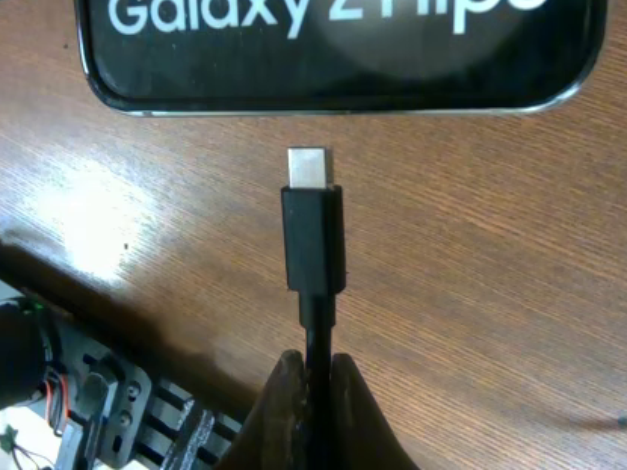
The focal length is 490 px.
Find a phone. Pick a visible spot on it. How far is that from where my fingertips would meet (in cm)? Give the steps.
Where the fingertips would meet: at (322, 376), depth: about 9.5 cm
Phone: at (272, 18), depth: about 6.3 cm
Forward = object depth - fingertip depth = 6.3 - 9.5 = -3.2 cm
Right of the fingertips: about -0.6 cm
Down from the fingertips: about -5.8 cm
Straight-line distance = sqrt(forward^2 + right^2 + down^2) = sqrt((-3.2)^2 + (-0.6)^2 + (-5.8)^2) = 6.7 cm
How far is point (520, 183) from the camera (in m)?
0.246
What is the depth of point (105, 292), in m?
0.334
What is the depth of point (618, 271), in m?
0.232
